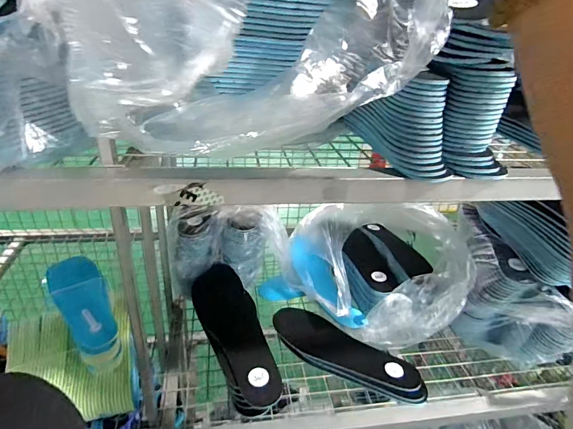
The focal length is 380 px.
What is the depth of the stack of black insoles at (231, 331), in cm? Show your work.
Opposite edges: (208, 268), (267, 411)
Physical size ≈ 23.8 cm
Size in the image = √((267 − 208)² + (411 − 268)²) = 155 px
Distance = focal length × physical size / size in the image = 380 × 23.8 / 155 = 58.3 cm
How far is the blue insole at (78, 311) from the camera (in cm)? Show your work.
Opposite edges: (63, 260), (108, 349)
Physical size ≈ 13.6 cm
Size in the image = √((108 − 63)² + (349 − 260)²) = 100 px
Distance = focal length × physical size / size in the image = 380 × 13.6 / 100 = 51.7 cm
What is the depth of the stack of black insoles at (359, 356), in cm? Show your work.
Opposite edges: (272, 318), (426, 399)
Physical size ≈ 28.5 cm
Size in the image = √((426 − 272)² + (399 − 318)²) = 174 px
Distance = focal length × physical size / size in the image = 380 × 28.5 / 174 = 62.2 cm
